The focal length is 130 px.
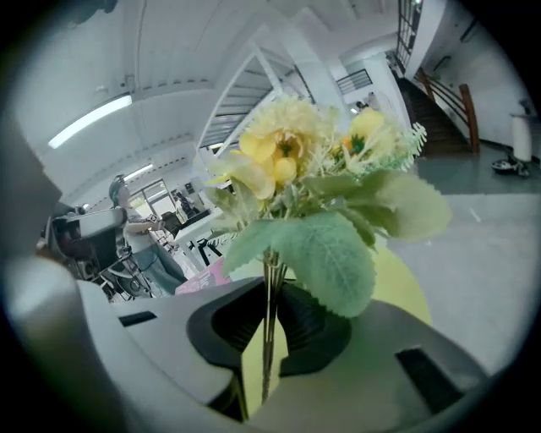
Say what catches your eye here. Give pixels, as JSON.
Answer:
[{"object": "blooms", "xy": [291, 157]}]

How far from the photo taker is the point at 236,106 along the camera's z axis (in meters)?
1.294

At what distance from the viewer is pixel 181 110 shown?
6.128ft

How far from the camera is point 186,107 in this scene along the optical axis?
188.5 cm

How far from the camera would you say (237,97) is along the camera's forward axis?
1.110 metres

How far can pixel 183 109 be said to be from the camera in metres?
1.891

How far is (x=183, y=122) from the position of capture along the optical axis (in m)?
2.306

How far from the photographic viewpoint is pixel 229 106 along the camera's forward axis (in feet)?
4.043

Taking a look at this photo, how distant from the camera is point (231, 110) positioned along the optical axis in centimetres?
132.6
